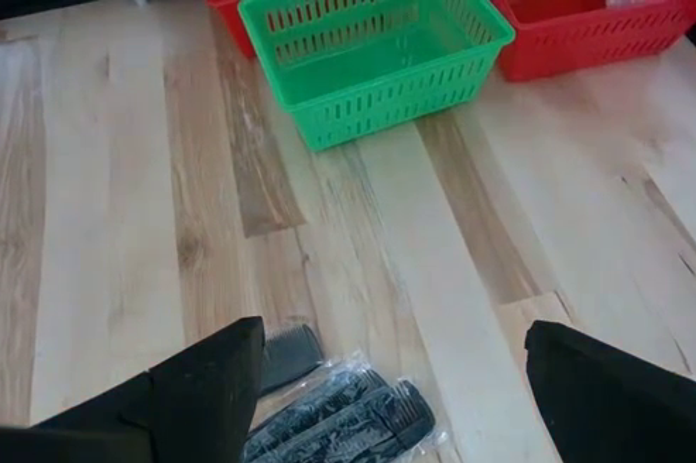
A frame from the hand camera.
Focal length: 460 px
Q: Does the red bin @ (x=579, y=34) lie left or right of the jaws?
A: Right.
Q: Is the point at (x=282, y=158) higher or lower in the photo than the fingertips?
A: Higher.
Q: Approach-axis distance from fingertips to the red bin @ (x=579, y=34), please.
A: 0.24 metres.
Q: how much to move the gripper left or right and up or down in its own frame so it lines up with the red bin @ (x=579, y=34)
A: Right 0.14 metres, then up 0.09 metres.
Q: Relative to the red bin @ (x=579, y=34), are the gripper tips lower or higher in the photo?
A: Lower.
